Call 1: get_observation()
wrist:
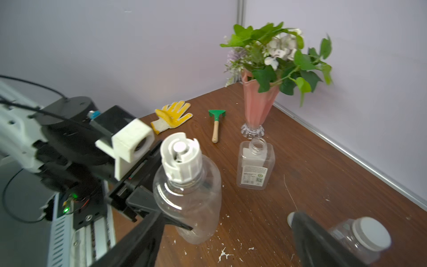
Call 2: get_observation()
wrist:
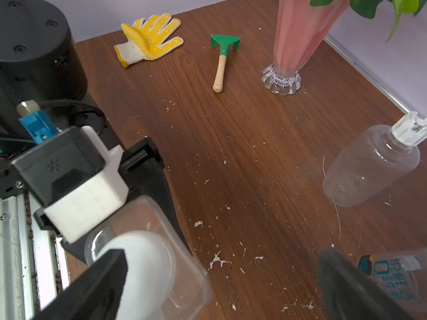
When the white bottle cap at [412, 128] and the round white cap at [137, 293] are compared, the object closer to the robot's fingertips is the round white cap.
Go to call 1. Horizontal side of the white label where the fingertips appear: left
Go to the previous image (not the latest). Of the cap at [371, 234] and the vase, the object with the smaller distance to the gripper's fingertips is the cap.
